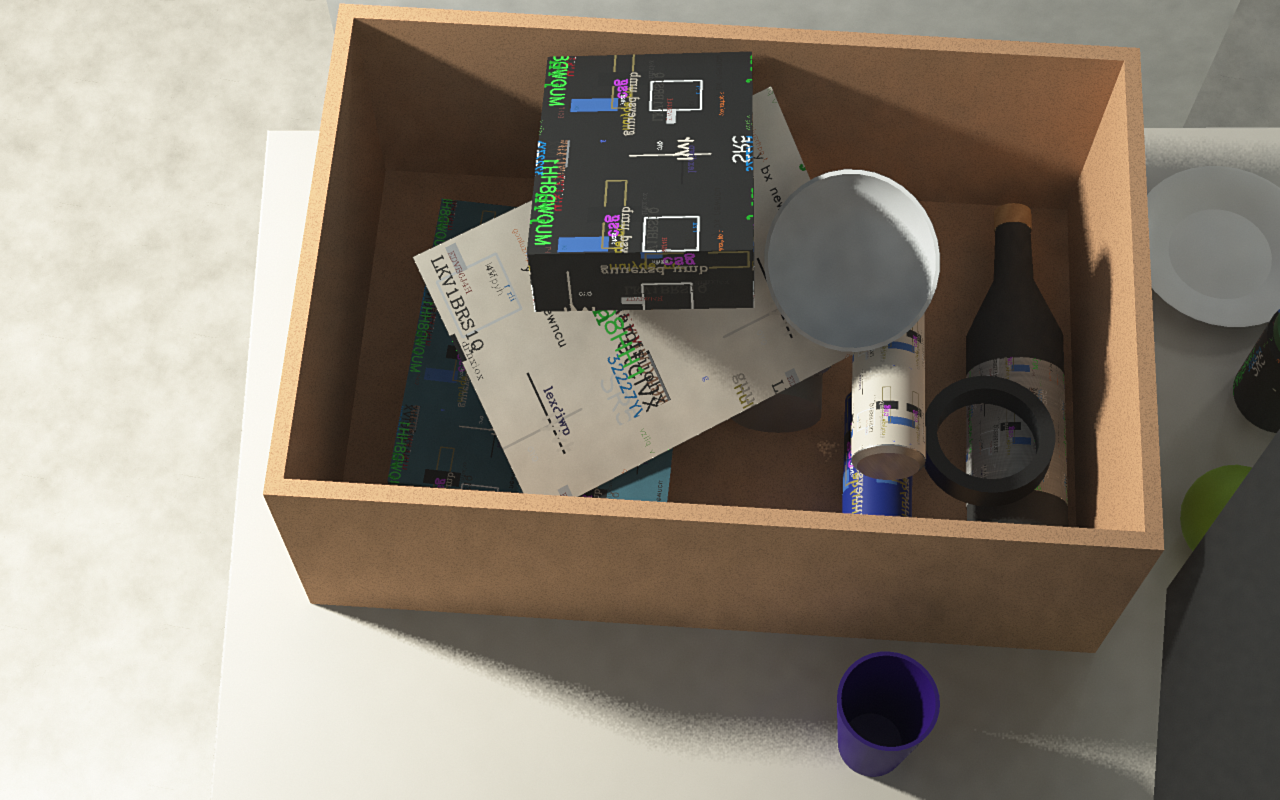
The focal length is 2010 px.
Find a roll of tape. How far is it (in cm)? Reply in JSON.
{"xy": [1005, 399], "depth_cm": 151.7}
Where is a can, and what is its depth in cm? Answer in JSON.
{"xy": [890, 407], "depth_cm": 144.2}
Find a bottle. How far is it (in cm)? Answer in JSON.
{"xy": [1027, 359], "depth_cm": 154.6}
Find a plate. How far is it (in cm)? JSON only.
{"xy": [1216, 245], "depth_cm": 167.4}
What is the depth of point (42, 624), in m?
2.455
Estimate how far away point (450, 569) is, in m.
1.453
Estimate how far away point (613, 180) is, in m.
1.418
